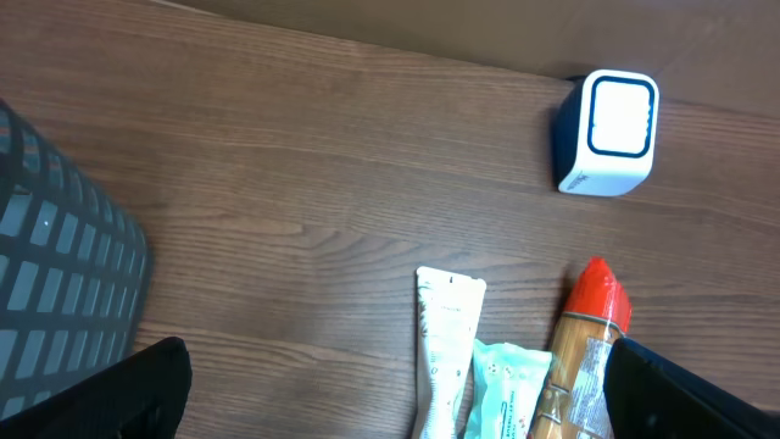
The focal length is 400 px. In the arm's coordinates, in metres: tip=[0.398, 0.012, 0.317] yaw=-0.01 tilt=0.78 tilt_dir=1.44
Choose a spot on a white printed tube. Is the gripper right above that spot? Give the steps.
White printed tube: pixel (451, 293)
Going straight down, the gripper lands at: (350, 351)
Offset right in the image ≈ 0.103 m
Offset up in the image ≈ 0.060 m
Image right, in the arm's axes = (cos(yaw), sin(yaw)) = (cos(-0.01), sin(-0.01)) = (1.000, -0.010)
Image up, in the arm's axes = (-sin(yaw), cos(yaw)) = (0.010, 1.000)
Move = offset right × image right + offset up × image up = 0.103 × (1.000, -0.010) + 0.060 × (0.010, 1.000) = (0.104, 0.059) m
New position = tip + move = (0.398, 0.012) + (0.104, 0.059) = (0.502, 0.071) m
Length of the move = √(0.104² + 0.059²) = 0.120 m
Lined up (within 0.02 m)? 0.120 ≥ 0.02, so no
